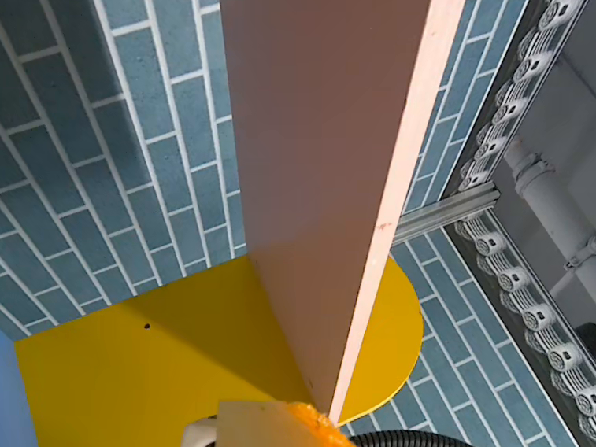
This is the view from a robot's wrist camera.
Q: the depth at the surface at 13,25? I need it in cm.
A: 47.5 cm
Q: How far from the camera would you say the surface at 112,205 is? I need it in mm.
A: 669 mm
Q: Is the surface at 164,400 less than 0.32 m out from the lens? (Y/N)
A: N
